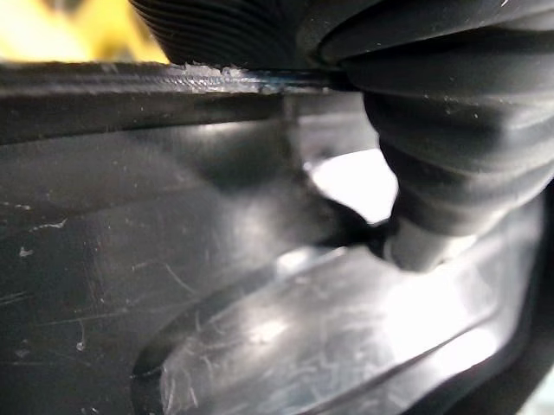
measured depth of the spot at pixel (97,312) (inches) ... 2.6
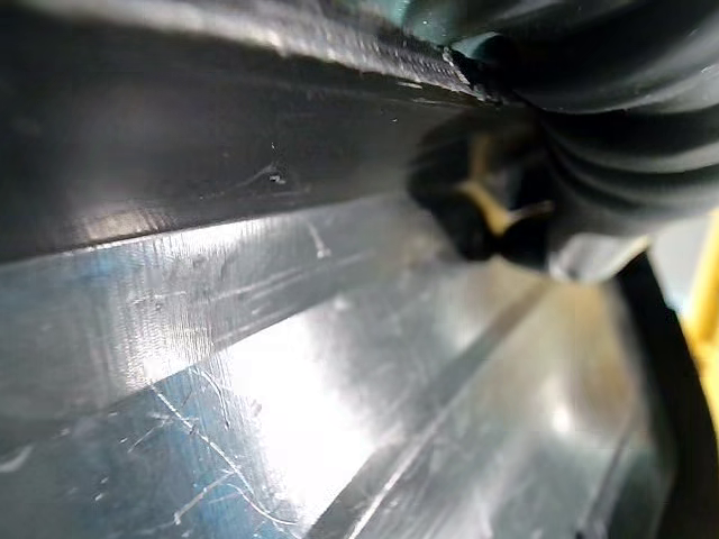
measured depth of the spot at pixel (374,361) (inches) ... 4.2
